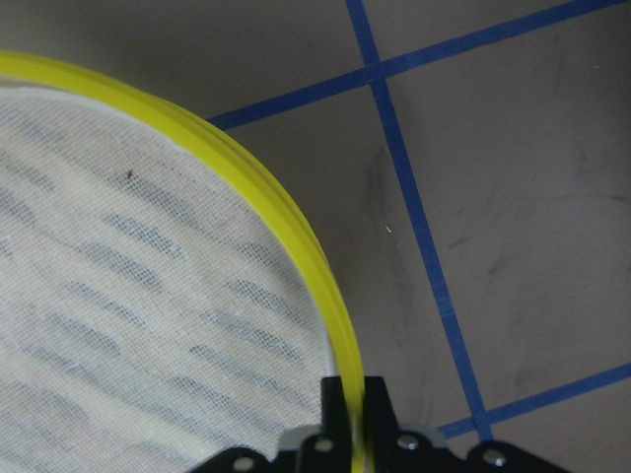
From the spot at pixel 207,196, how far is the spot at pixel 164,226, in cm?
Just about 2.1 cm.
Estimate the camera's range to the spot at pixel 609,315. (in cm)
Roughly 30.2 cm.
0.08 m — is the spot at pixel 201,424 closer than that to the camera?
No.
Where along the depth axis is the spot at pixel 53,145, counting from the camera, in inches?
Its depth is about 6.4 in.
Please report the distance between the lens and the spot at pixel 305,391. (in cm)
The depth is 18.7 cm.
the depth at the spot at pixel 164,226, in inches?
Maybe 6.8 in.
